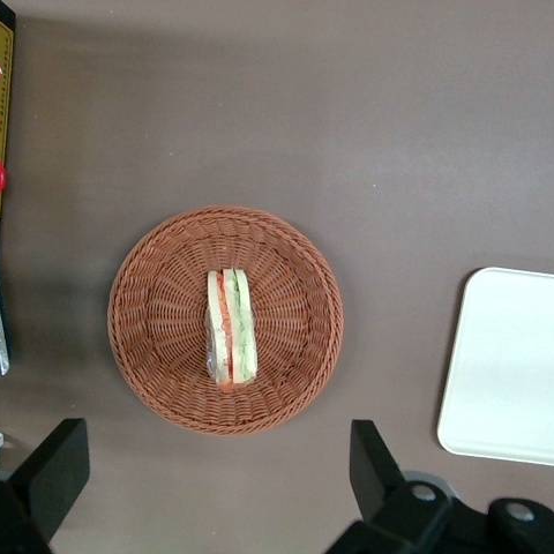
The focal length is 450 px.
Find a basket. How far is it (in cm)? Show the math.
Pixel: (150, 313)
Edge pixels: (107, 320), (342, 320)
Size in pixels = 342 - 107 = 235 px
True size ≈ 29.1 cm
Depth = focal length × true size / size in pixels = 450 × 29.1 / 235 = 55.7 cm
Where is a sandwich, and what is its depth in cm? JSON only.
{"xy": [231, 329], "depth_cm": 51.6}
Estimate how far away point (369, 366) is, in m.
0.613
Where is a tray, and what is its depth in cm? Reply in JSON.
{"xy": [541, 369], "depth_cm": 60.5}
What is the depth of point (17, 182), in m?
0.588
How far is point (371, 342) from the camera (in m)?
0.608
